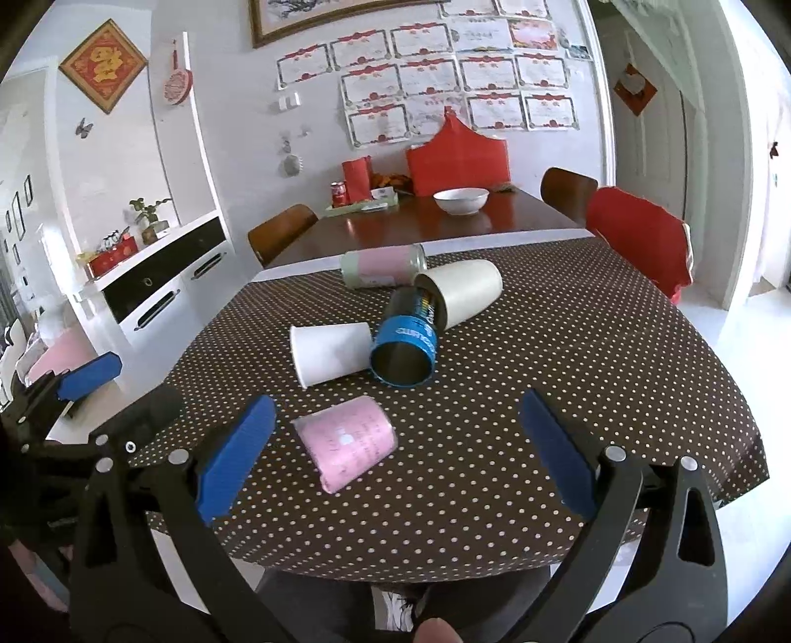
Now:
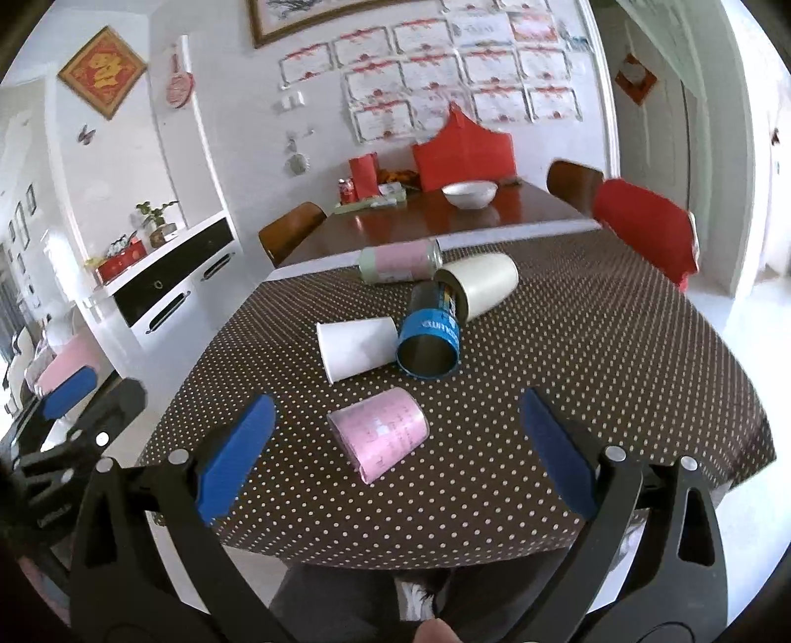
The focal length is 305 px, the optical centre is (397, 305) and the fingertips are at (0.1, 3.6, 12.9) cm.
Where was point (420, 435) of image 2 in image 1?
[387, 446]
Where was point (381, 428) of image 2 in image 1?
[345, 437]
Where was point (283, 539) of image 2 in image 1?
[248, 543]
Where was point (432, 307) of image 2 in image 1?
[408, 313]
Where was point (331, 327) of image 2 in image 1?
[306, 331]
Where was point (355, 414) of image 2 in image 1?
[318, 422]
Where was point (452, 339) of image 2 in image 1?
[427, 347]
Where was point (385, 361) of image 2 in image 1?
[360, 367]
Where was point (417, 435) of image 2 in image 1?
[384, 446]
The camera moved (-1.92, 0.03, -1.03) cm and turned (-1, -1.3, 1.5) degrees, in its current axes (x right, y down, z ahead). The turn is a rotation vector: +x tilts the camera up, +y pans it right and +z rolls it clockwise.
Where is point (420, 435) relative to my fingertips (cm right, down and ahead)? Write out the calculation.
Same point in image 1: (387, 446)
Lens distortion: too large to triangulate
Depth ~ 23.8 cm
Right of the camera ~ 1.9 cm
Down from the camera ~ 10.9 cm
From the fingertips = (right, down, depth) - fingertips = (1.9, 10.9, 23.8) - (0.1, 3.6, 12.9) = (1.8, 7.3, 10.9) cm
Would closing now pinch that exact spot? no
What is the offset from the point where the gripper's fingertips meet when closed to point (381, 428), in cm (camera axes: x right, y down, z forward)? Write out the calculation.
Same point in image 1: (345, 437)
Lens distortion: too large to triangulate
Depth ~ 22.4 cm
Right of the camera ~ -1.3 cm
Down from the camera ~ 9.6 cm
From the fingertips = (right, down, depth) - fingertips = (-1.3, 9.6, 22.4) - (0.1, 3.6, 12.9) = (-1.4, 6.0, 9.5) cm
Would closing now pinch that exact spot? no
